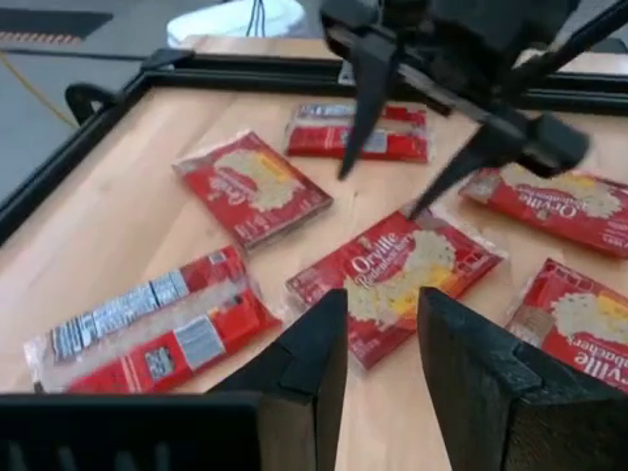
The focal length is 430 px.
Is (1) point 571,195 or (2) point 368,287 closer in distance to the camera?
(2) point 368,287

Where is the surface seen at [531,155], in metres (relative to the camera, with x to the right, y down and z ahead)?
(0.138, -0.051, 0.259)

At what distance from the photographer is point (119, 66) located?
2595 mm

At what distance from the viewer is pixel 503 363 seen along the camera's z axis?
64 millimetres

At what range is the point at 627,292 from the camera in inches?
13.15

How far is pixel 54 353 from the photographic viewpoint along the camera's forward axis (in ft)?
1.111

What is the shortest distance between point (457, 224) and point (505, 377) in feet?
1.175

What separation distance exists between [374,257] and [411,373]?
0.104 metres

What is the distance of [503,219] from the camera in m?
0.401

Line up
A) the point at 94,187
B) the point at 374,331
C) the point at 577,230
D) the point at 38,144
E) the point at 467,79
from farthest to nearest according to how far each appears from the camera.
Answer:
the point at 38,144 > the point at 94,187 > the point at 577,230 > the point at 374,331 > the point at 467,79

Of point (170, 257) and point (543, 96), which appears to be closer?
point (170, 257)

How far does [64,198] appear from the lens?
0.479 meters

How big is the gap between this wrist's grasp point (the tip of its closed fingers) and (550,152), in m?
0.186

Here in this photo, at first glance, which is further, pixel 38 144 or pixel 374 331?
pixel 38 144

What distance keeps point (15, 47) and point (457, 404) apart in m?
3.633

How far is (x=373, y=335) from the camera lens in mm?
319

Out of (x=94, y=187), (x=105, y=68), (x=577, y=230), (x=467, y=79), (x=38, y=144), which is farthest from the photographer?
(x=105, y=68)

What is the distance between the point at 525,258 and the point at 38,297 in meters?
0.433

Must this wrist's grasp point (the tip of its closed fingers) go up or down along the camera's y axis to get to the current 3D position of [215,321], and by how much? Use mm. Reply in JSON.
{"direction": "down", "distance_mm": 47}

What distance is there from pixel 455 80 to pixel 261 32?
100.9 cm

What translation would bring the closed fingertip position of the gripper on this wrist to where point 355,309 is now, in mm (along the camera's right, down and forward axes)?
(15, 39, 228)

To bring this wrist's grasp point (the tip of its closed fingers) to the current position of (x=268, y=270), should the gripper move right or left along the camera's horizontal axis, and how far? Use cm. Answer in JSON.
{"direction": "left", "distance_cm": 5.8}

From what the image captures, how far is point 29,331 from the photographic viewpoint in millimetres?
365

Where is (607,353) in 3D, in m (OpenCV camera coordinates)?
(0.212, 0.086, 0.288)

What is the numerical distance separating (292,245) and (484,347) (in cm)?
33.7

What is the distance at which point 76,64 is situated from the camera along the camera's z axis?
8.699 ft

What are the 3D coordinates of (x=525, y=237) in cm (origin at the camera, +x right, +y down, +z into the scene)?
(19.8, 0.2, 38.3)
